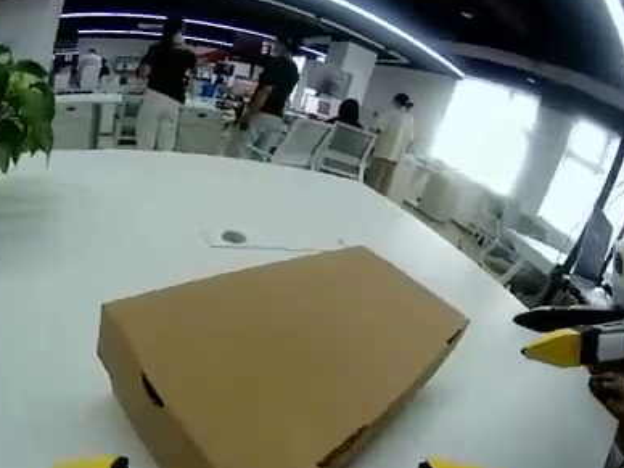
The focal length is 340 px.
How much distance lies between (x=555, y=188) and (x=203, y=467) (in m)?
4.705

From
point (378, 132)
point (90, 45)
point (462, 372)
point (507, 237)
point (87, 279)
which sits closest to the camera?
point (87, 279)

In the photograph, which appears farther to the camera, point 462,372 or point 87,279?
point 462,372

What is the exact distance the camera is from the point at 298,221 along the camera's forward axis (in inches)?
26.79

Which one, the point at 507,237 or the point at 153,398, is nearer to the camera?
the point at 153,398

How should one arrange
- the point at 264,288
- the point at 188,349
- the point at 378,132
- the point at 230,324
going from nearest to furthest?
the point at 188,349, the point at 230,324, the point at 264,288, the point at 378,132

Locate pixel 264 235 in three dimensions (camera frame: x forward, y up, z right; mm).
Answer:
(571, -2, -80)

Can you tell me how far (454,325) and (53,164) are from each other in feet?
2.871

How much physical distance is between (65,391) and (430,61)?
574.8cm

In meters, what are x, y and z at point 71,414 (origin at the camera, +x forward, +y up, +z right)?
(0.179, -0.127, -0.180)

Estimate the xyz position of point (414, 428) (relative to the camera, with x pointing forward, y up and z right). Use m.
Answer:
(0.279, -0.182, 0.105)

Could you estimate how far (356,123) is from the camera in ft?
10.217

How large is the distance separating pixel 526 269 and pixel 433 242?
5.042 feet

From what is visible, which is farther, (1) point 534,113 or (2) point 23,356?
(1) point 534,113

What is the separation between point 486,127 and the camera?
4206 millimetres

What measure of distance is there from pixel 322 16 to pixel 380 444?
5427mm

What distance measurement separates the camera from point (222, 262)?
1.469ft

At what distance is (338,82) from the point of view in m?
3.461

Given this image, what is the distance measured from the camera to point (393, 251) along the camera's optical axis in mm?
705

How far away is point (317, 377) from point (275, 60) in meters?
2.701

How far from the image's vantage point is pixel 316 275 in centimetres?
29.2

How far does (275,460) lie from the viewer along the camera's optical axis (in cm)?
12.3

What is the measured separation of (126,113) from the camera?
243.0cm
